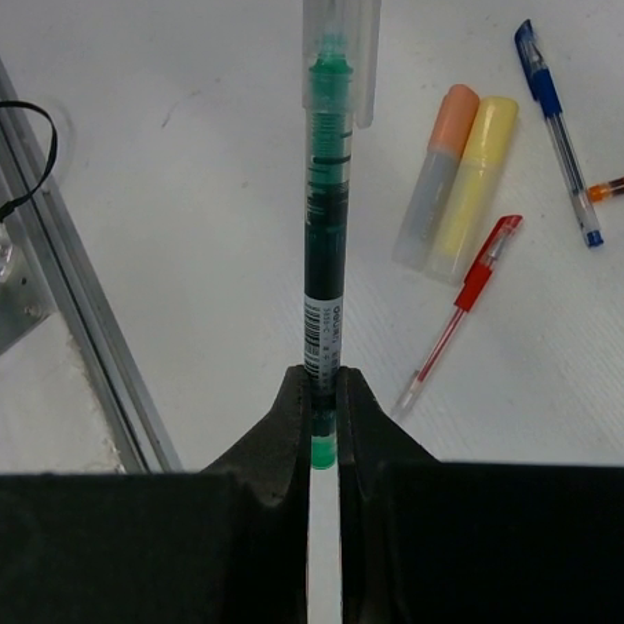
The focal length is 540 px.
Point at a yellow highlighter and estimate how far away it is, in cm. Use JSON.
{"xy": [486, 145], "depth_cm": 32.5}
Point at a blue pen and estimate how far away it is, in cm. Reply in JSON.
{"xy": [539, 79], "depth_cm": 32.7}
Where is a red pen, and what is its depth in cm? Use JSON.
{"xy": [478, 276], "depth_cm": 32.7}
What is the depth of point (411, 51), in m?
0.37
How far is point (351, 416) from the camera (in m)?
0.10
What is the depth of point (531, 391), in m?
0.31
